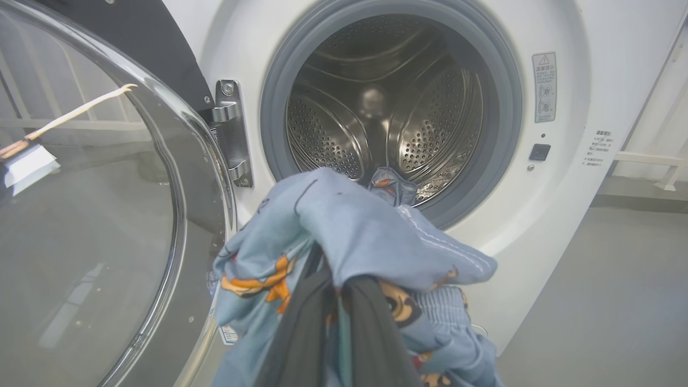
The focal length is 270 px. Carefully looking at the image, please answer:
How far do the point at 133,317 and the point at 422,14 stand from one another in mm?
408

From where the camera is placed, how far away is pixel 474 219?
403 mm

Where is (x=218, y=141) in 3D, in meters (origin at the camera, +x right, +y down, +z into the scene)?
(-0.143, -0.059, 0.298)

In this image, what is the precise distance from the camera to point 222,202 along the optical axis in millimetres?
222

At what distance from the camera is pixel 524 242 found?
0.396 metres

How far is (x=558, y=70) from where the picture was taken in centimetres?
29.8

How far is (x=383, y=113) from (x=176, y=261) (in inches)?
21.82

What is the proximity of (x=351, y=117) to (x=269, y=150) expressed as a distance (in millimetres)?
363

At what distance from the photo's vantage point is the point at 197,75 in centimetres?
25.3

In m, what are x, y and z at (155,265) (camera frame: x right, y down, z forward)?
(-0.180, 0.068, 0.250)

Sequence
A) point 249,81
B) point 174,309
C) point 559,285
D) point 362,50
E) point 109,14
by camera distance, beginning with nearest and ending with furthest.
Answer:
point 109,14 < point 174,309 < point 249,81 < point 362,50 < point 559,285

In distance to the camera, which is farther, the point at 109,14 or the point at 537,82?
the point at 537,82

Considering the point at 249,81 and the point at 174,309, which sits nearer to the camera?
the point at 174,309

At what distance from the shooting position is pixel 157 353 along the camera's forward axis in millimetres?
235

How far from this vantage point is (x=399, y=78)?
60.9 cm

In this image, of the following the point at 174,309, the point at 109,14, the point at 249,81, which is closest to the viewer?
the point at 109,14

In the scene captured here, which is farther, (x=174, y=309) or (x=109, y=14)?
(x=174, y=309)

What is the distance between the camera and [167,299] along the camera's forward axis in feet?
0.820

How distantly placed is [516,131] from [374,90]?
367mm

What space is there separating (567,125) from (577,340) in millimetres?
581

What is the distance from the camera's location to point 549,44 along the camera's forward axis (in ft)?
0.934

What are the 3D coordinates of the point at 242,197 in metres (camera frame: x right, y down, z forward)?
(-0.148, 0.005, 0.382)

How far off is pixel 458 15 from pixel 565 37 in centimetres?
12.4
